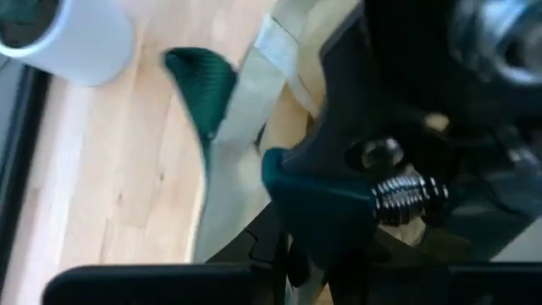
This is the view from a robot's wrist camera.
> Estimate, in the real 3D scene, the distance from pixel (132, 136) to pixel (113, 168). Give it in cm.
3.8 cm
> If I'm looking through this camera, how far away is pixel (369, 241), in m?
0.066 m
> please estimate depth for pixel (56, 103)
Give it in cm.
30.4 cm
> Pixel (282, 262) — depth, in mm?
73 mm
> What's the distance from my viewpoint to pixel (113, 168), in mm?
279 mm
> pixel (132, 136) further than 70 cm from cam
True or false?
False
